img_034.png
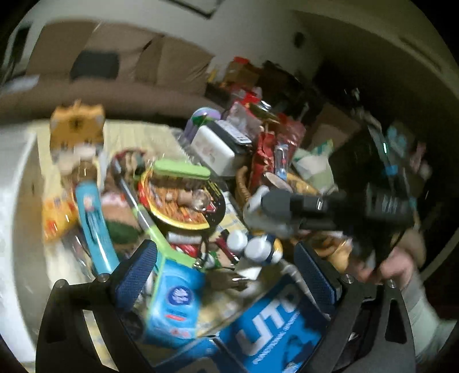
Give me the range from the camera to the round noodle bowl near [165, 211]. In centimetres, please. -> Maybe 26 cm.
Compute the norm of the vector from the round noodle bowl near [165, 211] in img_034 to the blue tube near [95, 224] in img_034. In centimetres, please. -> Best guess: 11 cm.
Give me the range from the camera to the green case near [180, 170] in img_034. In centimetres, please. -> Looks like 29 cm.
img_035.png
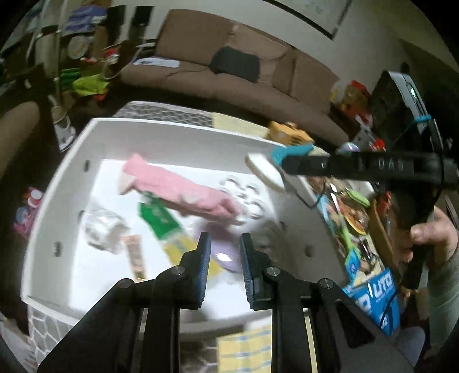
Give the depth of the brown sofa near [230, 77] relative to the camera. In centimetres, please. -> About 106 cm.
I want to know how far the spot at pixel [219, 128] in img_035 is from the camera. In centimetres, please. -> The camera is 53 cm from the spot at pixel [219, 128] in img_035.
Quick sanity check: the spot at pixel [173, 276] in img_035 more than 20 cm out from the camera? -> no
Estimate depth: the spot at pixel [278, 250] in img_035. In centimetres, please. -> It's roughly 31 cm from the lens.
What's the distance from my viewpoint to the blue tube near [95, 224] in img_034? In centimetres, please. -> Depth: 18 cm.
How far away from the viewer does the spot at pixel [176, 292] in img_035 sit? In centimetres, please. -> I'd say 7 cm.
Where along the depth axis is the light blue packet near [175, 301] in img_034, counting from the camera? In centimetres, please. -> Looks like 19 cm.
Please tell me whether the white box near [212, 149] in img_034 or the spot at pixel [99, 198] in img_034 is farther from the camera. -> The white box near [212, 149] in img_034.
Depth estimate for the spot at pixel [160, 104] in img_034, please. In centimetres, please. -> The depth is 98 cm.
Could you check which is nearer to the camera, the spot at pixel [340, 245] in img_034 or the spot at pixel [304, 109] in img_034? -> That's the spot at pixel [340, 245] in img_034.
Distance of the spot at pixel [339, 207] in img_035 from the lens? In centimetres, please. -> I'd say 39 cm.
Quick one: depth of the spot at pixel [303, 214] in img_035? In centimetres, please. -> 29 cm from the camera.
